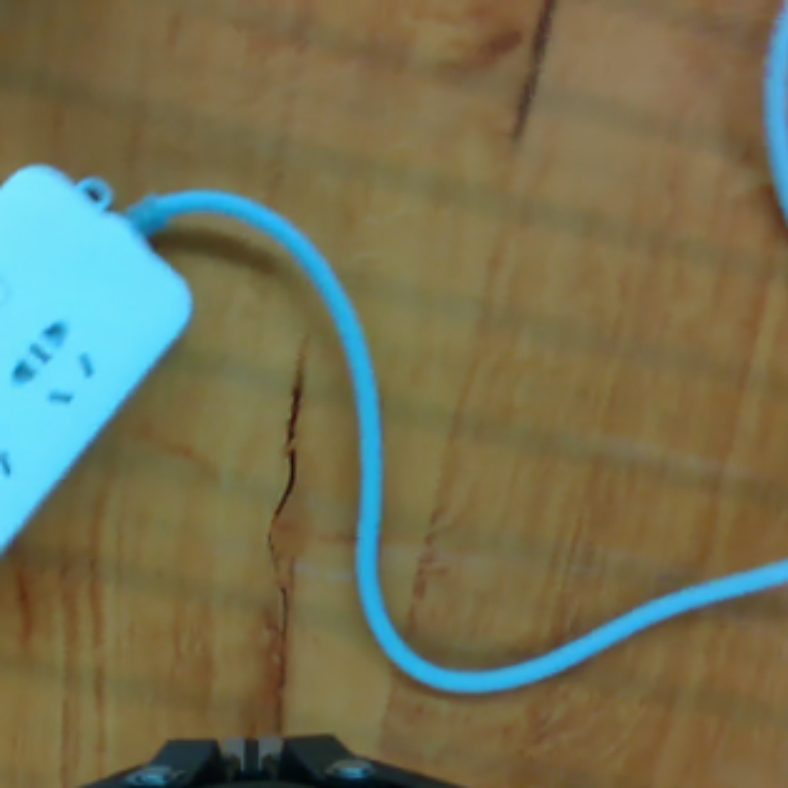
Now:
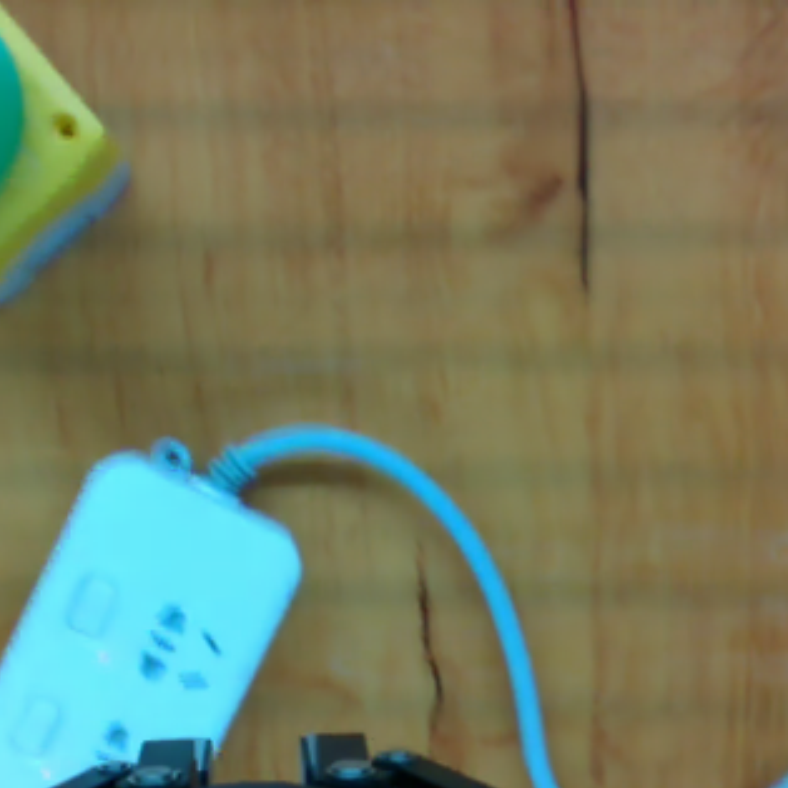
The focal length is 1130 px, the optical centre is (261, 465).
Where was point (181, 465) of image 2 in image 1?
[101, 202]
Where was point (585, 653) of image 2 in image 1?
[436, 480]
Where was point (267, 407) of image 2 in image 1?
[195, 173]
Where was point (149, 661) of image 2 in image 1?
[22, 368]
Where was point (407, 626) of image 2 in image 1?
[278, 414]
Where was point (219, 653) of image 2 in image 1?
[91, 375]
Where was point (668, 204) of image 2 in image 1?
[608, 80]
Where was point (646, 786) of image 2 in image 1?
[462, 610]
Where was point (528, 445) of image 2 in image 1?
[429, 271]
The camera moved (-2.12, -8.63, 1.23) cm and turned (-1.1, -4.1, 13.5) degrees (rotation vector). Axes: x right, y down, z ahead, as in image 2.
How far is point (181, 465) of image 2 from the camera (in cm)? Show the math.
Match in image 1: (101, 202)
Lens distortion: small
Corrected for the turn = (101, 202) rotated by (1.1, 4.1, -13.5) degrees = (123, 217)
Parallax in y = 217 - 465 = -248 px
Pixels from centre = 217 - 465 = -248 px
Depth = (focal length * move down - pixels from centre * move ahead) / parallax = (1130 * (-8.63) - (-248) * 1.23) / (-248) = (-9751.9 - (-305.04)) / (-248) = -9446.86 / (-248) = 38.1 cm
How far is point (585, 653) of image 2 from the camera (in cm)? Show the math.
Match in image 1: (436, 480)
Lens distortion: small
Corrected for the turn = (436, 480) rotated by (1.1, 4.1, -13.5) degrees = (515, 407)
Parallax in y = 407 - 653 = -246 px
Pixels from centre = 407 - 465 = -58 px
Depth = (focal length * move down - pixels from centre * move ahead) / parallax = (1130 * (-8.63) - (-58) * 1.23) / (-246) = (-9751.9 - (-71.34)) / (-246) = -9680.56 / (-246) = 39.4 cm
